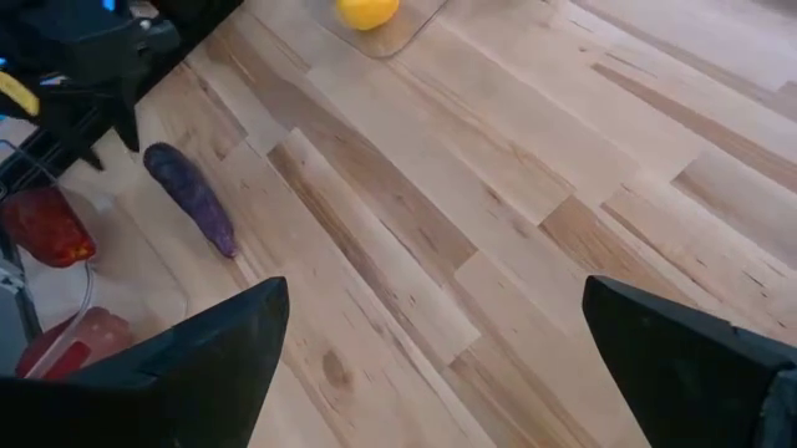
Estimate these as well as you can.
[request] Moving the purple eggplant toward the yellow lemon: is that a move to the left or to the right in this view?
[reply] Right
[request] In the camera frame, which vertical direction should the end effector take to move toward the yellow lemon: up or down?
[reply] Up
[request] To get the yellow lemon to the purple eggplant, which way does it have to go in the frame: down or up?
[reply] Down
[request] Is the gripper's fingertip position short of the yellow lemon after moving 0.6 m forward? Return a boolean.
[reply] False
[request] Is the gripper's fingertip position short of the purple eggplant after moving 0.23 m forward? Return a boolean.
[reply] True
